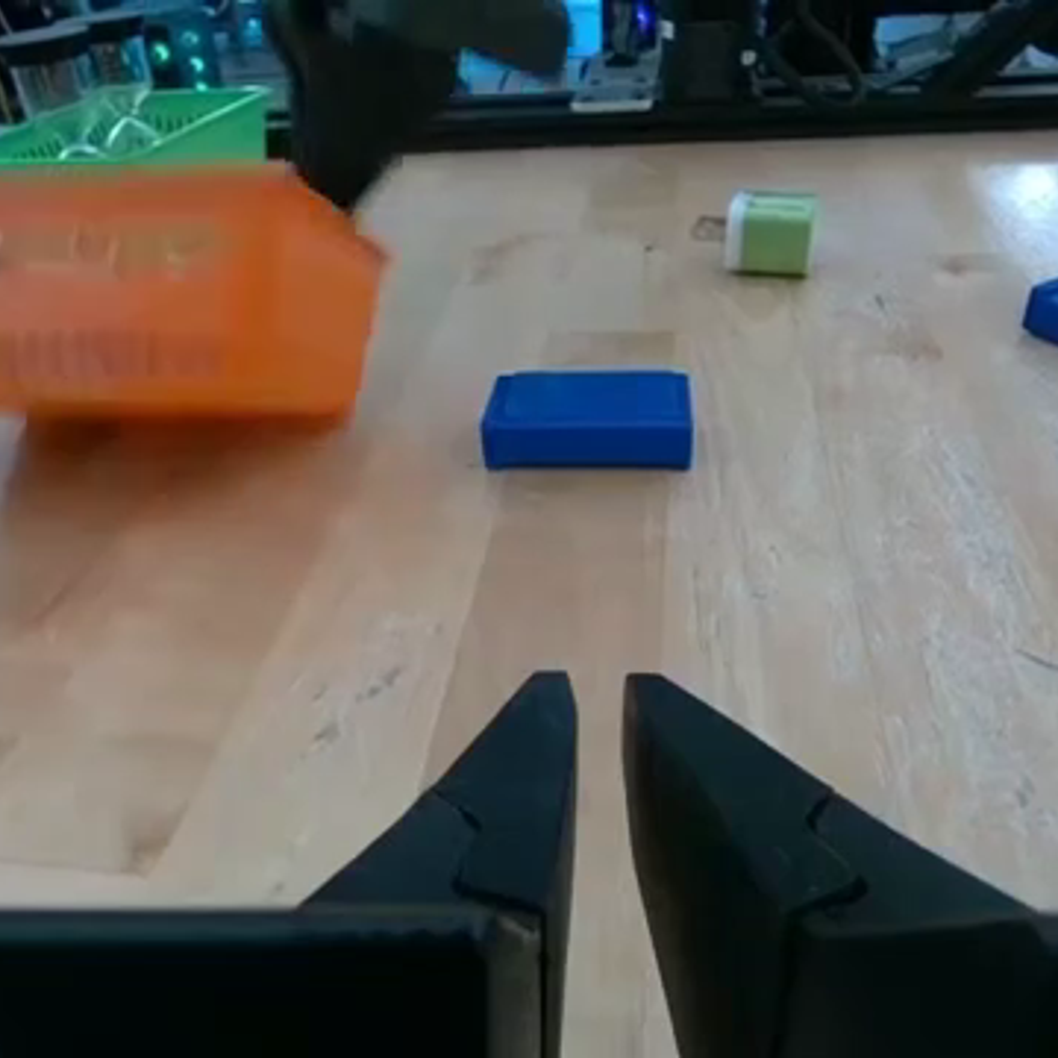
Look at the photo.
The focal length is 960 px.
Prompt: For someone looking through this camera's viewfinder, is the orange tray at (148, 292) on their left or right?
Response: left

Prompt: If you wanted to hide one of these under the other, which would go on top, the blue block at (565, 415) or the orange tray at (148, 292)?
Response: the orange tray

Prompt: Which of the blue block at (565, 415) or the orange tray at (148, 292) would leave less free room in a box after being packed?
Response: the orange tray

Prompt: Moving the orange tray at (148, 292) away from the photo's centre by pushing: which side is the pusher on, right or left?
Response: right

